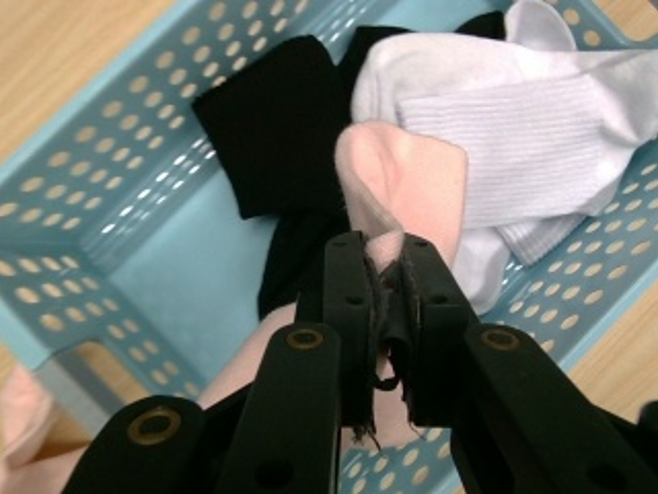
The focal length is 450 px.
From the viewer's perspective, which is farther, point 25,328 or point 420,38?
point 420,38

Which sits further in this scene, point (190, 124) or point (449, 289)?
point (190, 124)

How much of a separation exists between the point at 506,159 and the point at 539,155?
16 millimetres

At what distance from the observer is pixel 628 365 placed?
10.20 inches

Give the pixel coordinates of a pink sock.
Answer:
(404, 186)

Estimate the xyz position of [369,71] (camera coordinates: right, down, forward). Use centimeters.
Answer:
(2.0, -8.6, 21.7)

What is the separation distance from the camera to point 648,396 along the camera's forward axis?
0.259m

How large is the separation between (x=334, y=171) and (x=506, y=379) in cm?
17.8

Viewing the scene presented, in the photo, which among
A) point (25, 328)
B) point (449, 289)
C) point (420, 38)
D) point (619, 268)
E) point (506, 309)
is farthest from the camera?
point (506, 309)

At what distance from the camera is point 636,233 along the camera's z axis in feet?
0.660

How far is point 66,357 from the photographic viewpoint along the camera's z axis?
6.89 inches

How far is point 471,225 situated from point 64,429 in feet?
0.816

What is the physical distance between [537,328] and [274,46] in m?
0.196

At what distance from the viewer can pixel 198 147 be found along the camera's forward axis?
0.250 meters

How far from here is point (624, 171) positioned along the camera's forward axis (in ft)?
0.794

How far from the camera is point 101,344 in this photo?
0.650ft

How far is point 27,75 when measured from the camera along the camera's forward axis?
25.4 centimetres

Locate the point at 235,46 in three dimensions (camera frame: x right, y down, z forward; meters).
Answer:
(-0.045, -0.097, 0.216)
